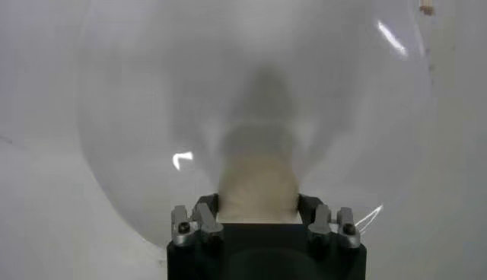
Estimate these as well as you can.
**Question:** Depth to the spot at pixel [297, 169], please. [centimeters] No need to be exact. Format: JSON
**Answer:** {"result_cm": 25}

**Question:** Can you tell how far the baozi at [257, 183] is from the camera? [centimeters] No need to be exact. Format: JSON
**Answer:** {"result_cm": 23}

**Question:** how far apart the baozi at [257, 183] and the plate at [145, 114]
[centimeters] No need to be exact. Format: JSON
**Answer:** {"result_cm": 12}

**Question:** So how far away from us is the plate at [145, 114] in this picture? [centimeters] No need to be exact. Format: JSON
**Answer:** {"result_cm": 23}

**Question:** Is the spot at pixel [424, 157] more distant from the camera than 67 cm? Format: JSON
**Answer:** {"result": false}

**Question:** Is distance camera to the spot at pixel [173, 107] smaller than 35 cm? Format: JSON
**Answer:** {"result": true}

